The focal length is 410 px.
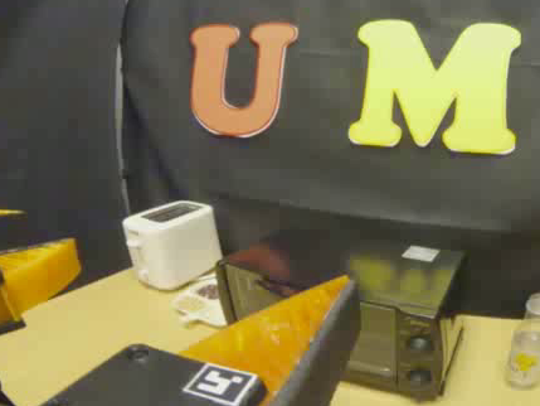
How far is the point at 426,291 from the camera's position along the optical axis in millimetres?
502

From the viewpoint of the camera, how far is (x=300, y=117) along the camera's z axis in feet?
2.976

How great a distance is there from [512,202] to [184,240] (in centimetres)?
70.6

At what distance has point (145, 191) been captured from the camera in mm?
1243

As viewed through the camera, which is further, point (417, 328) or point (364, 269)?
point (364, 269)

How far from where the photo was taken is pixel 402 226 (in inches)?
32.97

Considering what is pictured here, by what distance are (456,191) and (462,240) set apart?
12.1 cm

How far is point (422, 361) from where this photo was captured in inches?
18.54

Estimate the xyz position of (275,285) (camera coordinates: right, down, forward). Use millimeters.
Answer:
(0, 131, 573)

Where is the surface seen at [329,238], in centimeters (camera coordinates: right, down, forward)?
(10.3, 7.2, 72.5)

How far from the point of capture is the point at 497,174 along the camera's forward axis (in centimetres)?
70.5

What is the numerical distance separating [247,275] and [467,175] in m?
0.487

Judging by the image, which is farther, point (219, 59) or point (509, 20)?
point (219, 59)

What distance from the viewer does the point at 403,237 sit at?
0.841 metres

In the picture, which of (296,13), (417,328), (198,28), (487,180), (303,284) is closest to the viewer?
(417,328)

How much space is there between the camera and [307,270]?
23.39 inches

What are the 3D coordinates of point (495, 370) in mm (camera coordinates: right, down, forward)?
(316, 323, 534)

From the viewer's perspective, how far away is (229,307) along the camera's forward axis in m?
0.649

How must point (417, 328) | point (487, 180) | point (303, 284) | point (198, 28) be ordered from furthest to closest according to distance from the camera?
point (198, 28) > point (487, 180) > point (303, 284) > point (417, 328)

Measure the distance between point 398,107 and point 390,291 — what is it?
0.474 meters

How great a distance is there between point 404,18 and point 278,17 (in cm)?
30.5

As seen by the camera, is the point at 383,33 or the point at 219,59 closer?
the point at 383,33

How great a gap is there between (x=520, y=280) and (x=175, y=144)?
0.943m
